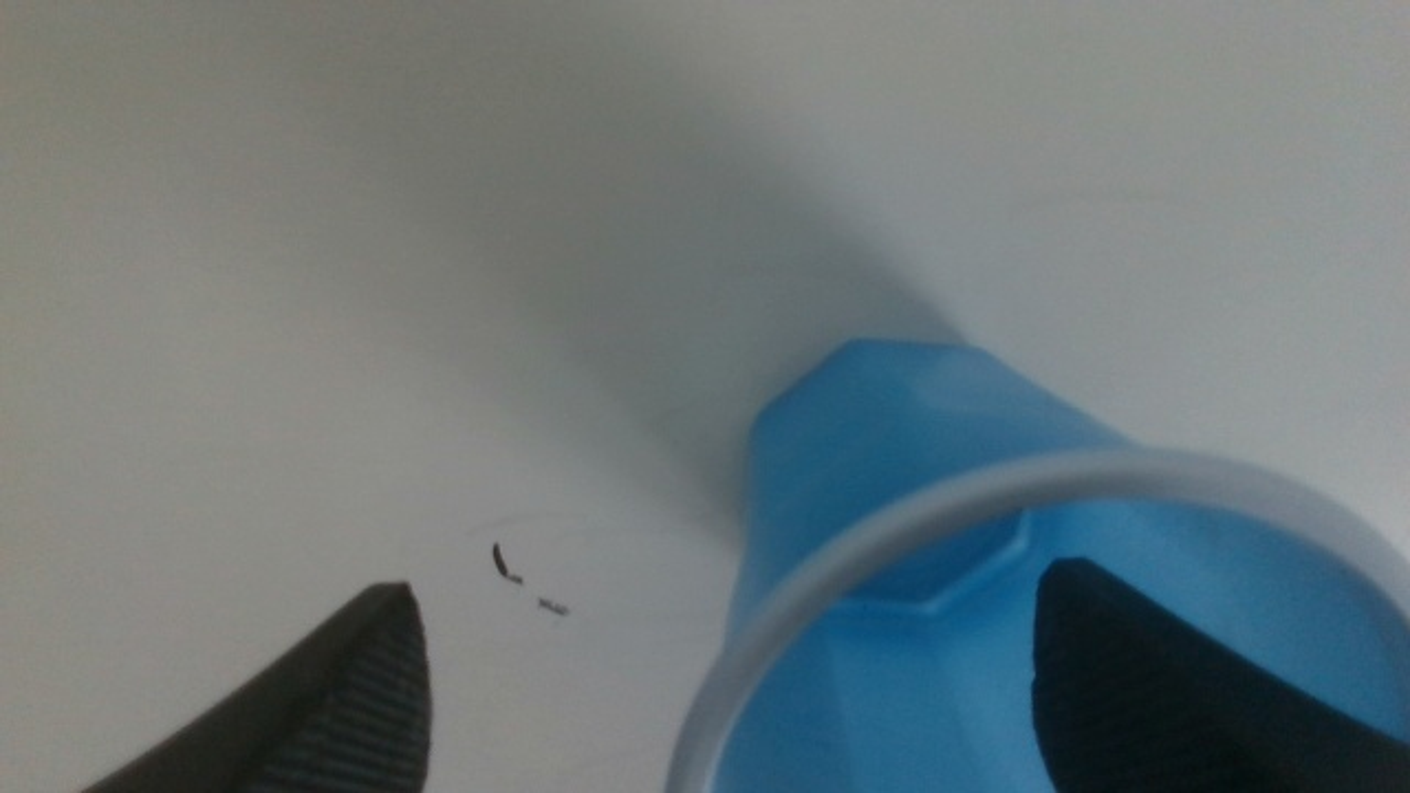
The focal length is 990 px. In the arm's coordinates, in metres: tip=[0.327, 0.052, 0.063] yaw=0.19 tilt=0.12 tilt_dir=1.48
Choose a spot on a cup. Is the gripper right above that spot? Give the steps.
Cup: pixel (884, 476)
Where the gripper would land: (725, 497)
Error right in the picture ≈ 0.025 m
Error up in the picture ≈ 0.004 m
Picture right, in the arm's axes = (cos(yaw), sin(yaw)) = (cos(0.19), sin(0.19)) = (0.982, 0.189)
Picture up, in the arm's axes = (-sin(yaw), cos(yaw)) = (-0.189, 0.982)
Move = error right × picture right + error up × picture up = 0.025 × (0.982, 0.189) + 0.004 × (-0.189, 0.982) = (0.024, 0.009) m
New position = tip + move = (0.327, 0.052) + (0.024, 0.009) = (0.351, 0.061) m
Distance to move = √(0.024² + 0.009²) = 0.026 m
Lined up (within 0.02 m)? 0.026 ≥ 0.02, so no
